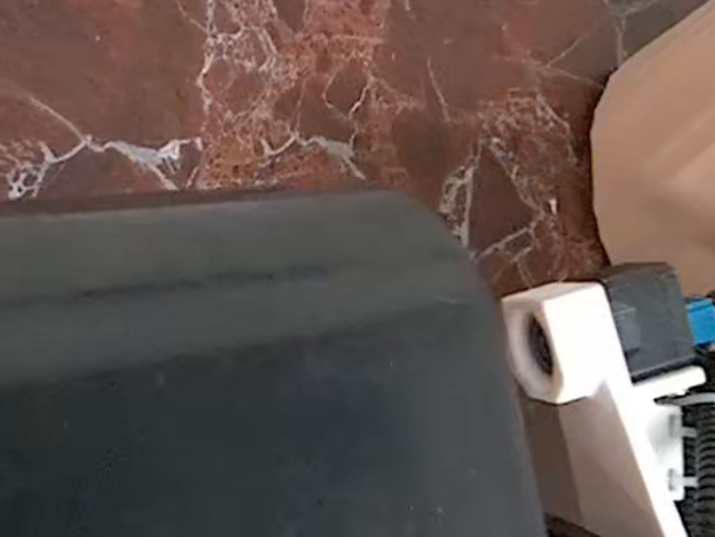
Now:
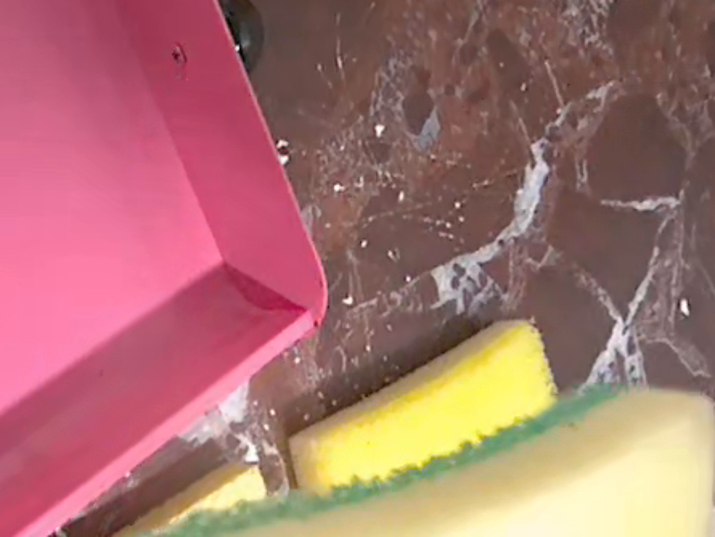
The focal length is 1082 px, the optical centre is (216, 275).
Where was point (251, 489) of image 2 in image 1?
out of view
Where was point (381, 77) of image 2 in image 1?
out of view
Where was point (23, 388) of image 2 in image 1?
out of view
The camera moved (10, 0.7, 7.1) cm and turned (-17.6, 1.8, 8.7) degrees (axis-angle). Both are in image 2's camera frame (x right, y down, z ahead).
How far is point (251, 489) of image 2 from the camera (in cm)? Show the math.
Match in image 1: out of view, so can't triangulate
Estimated depth ≈ 34.6 cm
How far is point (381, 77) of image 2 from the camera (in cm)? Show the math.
Match in image 1: out of view, so can't triangulate
Estimated depth ≈ 40.4 cm
